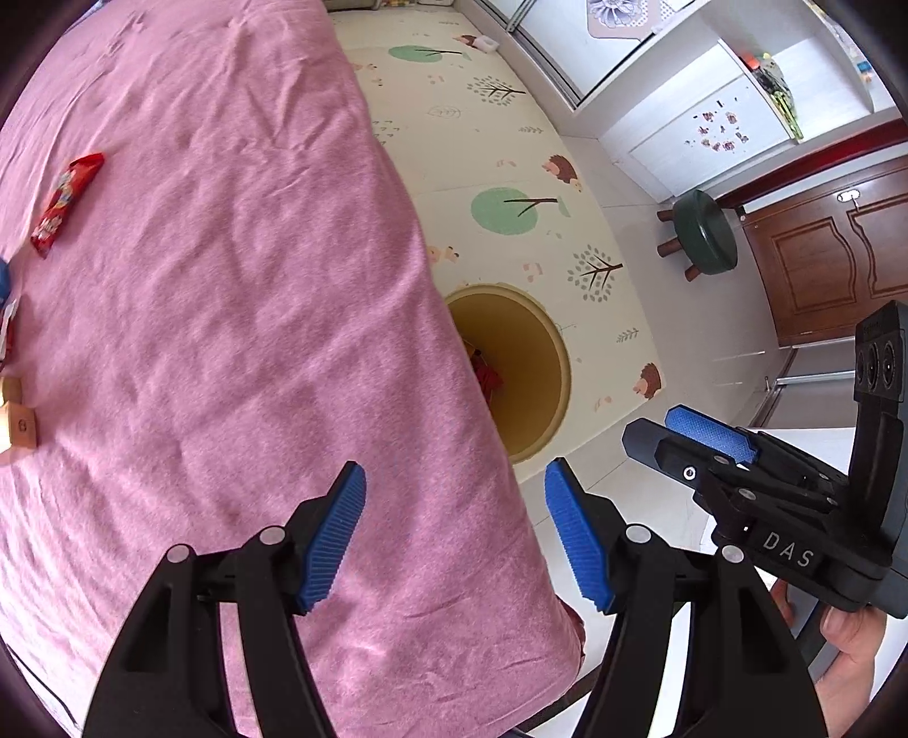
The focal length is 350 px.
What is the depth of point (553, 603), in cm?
25.3
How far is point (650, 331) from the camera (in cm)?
103.9
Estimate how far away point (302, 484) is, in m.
0.199
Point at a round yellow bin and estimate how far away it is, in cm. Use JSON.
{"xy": [499, 318], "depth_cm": 63.3}
